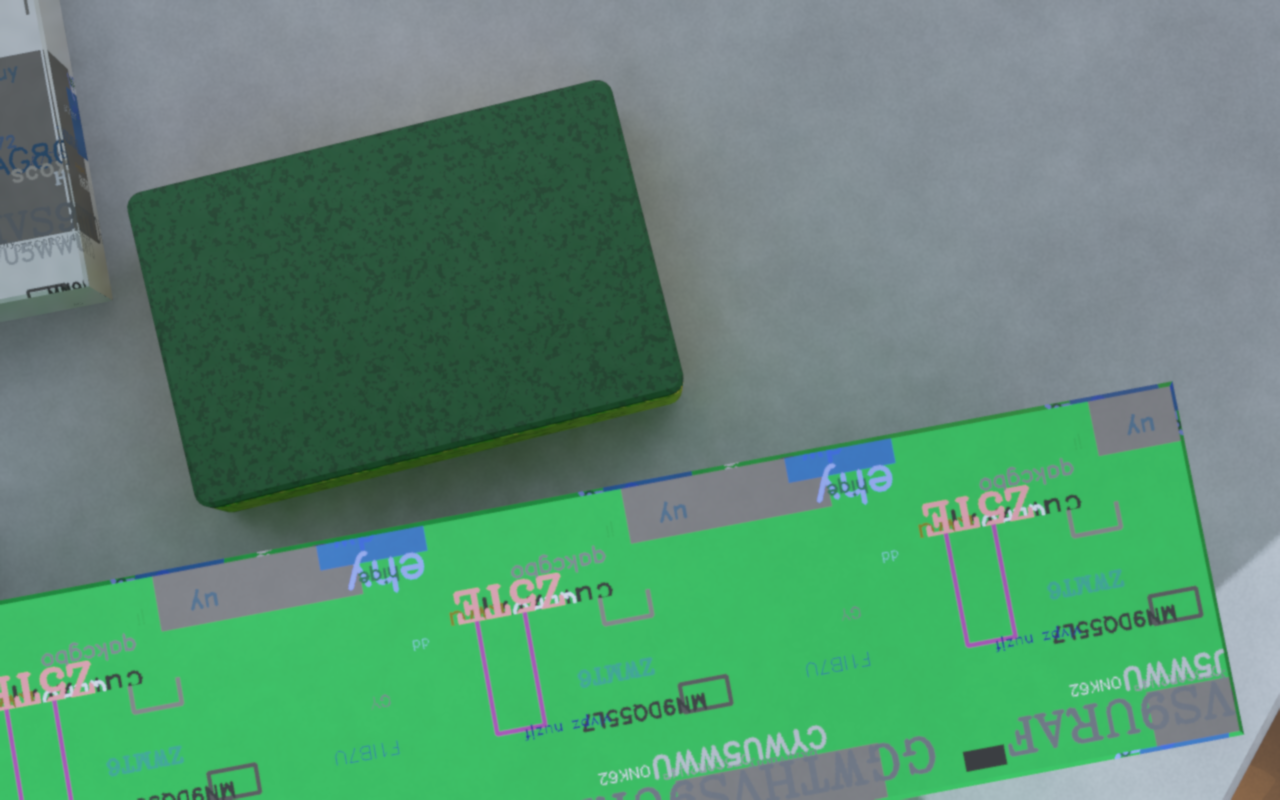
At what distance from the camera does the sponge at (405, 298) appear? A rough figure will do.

about 22 inches

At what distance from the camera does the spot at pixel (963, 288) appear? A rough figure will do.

about 24 inches

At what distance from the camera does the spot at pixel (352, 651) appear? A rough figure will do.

about 17 inches

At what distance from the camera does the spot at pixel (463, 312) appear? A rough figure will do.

about 22 inches

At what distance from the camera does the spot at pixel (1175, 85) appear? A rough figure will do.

about 24 inches

